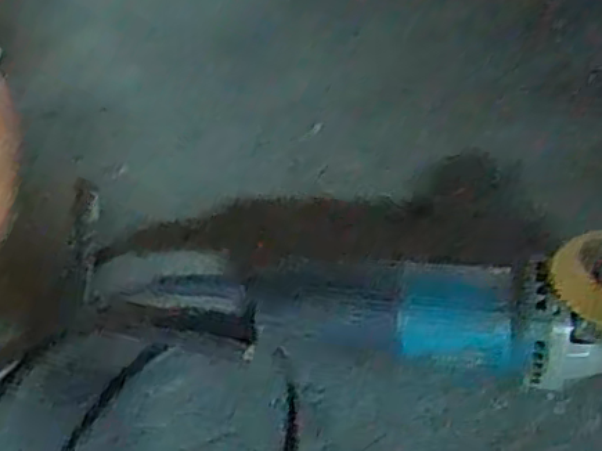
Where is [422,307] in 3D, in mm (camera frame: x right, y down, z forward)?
(72, 49, 466)

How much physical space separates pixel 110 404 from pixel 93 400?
0.016 metres

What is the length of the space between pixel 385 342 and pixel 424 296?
0.117 ft

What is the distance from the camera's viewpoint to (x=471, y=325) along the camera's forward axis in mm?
456

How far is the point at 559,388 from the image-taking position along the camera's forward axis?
0.464m

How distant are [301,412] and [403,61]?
0.910ft

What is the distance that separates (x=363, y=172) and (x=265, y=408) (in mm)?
330

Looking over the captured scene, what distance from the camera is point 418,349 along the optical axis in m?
0.460

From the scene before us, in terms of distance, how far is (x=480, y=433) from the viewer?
1.518ft

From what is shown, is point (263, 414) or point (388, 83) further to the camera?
point (388, 83)

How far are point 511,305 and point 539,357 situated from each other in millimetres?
34

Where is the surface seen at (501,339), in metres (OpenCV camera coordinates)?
(0.115, 0.066, 0.449)

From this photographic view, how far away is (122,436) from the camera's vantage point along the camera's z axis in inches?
19.00

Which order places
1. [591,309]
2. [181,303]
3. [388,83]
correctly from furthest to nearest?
[388,83] > [181,303] > [591,309]

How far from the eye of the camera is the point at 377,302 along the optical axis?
0.474 meters

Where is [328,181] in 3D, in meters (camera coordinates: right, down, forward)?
(0.027, -0.043, 0.775)

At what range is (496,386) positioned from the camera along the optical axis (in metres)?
0.468

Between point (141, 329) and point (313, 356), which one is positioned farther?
point (141, 329)

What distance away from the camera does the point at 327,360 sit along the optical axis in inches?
18.95

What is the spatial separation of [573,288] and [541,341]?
3.5 centimetres

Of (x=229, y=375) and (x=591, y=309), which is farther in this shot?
(x=229, y=375)

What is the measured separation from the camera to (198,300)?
1.724 ft

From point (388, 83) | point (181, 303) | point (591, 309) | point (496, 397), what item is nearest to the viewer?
point (591, 309)
